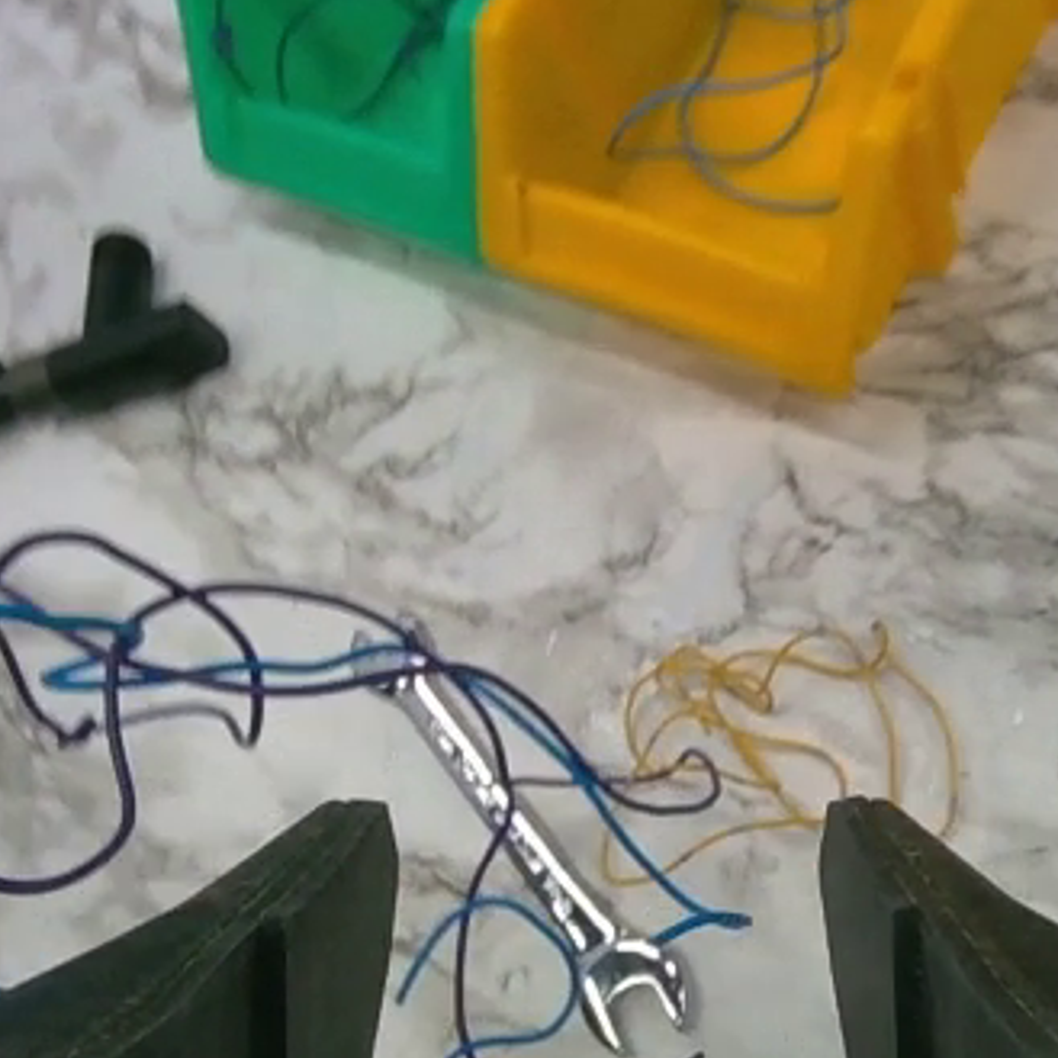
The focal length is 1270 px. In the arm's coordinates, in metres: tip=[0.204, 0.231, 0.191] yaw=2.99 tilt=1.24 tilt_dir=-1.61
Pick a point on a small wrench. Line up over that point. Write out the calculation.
Small wrench: at (619, 963)
Where the gripper would land: (865, 977)
Gap right in the image ≈ -0.063 m
Gap up in the image ≈ 0.007 m
Image right, in the arm's axes = (cos(yaw), sin(yaw)) = (cos(2.99), sin(2.99)) = (-0.989, 0.151)
Image up, in the arm's axes = (-sin(yaw), cos(yaw)) = (-0.151, -0.989)
Move = gap right * image right + gap up * image up = -0.063 * (-0.989, 0.151) + 0.007 * (-0.151, -0.989) = (0.061, -0.016) m
New position = tip + move = (0.204, 0.231) + (0.061, -0.016) = (0.265, 0.215) m
Length of the move = sqrt(0.061^2 + (-0.016)^2) = 0.063 m
Lined up before moving (within 0.02 m)? 0.063 >= 0.02, so no
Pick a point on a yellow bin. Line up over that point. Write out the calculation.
Yellow bin: at (602, 14)
Where the gripper would land: (865, 977)
Gap right in the image ≈ -0.045 m
Gap up in the image ≈ 0.259 m
Image right, in the arm's axes = (cos(yaw), sin(yaw)) = (cos(2.99), sin(2.99)) = (-0.989, 0.151)
Image up, in the arm's axes = (-sin(yaw), cos(yaw)) = (-0.151, -0.989)
Move = gap right * image right + gap up * image up = -0.045 * (-0.989, 0.151) + 0.259 * (-0.151, -0.989) = (0.005, -0.263) m
New position = tip + move = (0.204, 0.231) + (0.005, -0.263) = (0.209, -0.032) m
Length of the move = sqrt(0.005^2 + (-0.263)^2) = 0.263 m
Lined up before moving (within 0.02 m)? 0.263 >= 0.02, so no
